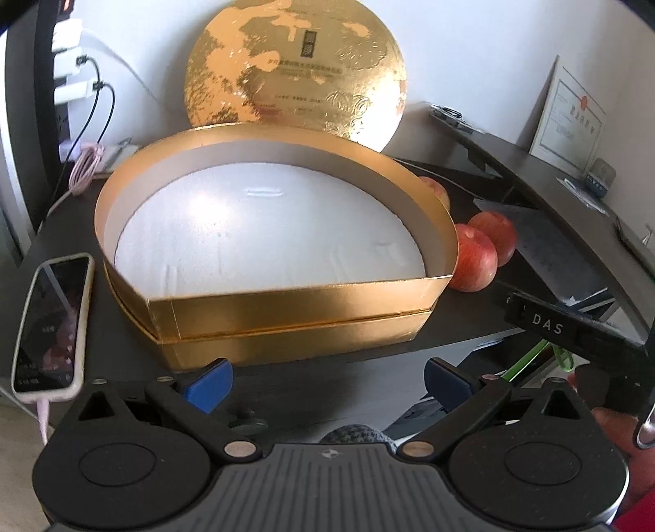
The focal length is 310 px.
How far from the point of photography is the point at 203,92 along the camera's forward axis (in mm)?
356

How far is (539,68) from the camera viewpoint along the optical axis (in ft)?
1.60

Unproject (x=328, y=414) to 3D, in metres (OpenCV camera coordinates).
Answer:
(-0.005, 0.158, 0.349)

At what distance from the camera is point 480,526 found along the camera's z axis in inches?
1.35

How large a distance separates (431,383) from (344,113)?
0.45 meters

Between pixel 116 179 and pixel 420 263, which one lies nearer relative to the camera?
pixel 116 179

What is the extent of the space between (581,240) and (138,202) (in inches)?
23.45

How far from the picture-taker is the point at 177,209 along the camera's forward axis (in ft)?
1.03

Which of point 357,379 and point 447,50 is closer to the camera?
point 357,379

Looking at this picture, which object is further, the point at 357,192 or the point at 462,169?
the point at 462,169

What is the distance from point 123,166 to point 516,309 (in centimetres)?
37.6

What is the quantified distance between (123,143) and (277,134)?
0.31m

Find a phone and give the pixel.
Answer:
(50, 323)

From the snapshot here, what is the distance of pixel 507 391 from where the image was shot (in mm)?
81

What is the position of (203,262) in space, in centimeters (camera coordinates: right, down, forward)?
(-12.2, -2.2, 26.8)

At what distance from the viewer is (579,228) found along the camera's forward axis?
1.151ft

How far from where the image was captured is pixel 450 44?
0.45m

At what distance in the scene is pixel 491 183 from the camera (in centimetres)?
70.0
